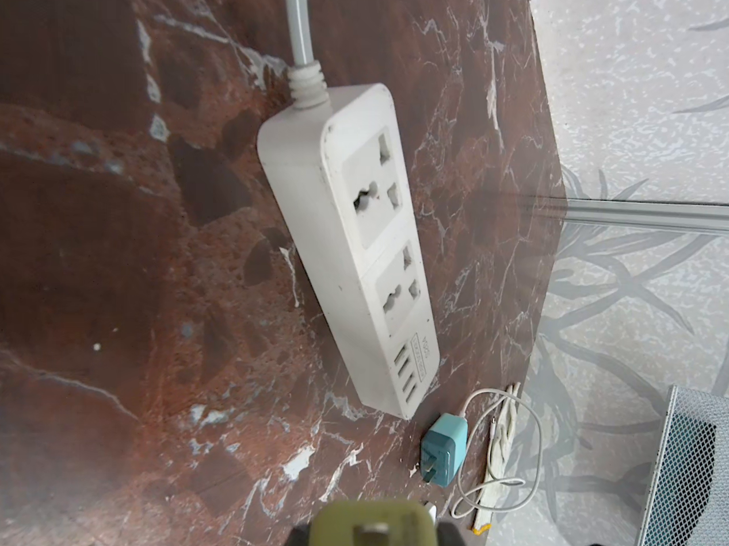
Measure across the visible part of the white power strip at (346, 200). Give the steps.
Physical size ≈ 5.8 cm
Opposite edges: (282, 212), (409, 189)
Size in pixels = sqrt((409 - 282)^2 + (212 - 189)^2) = 129 px
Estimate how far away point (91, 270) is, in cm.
10.7
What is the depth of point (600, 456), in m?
0.686
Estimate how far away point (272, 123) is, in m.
0.140
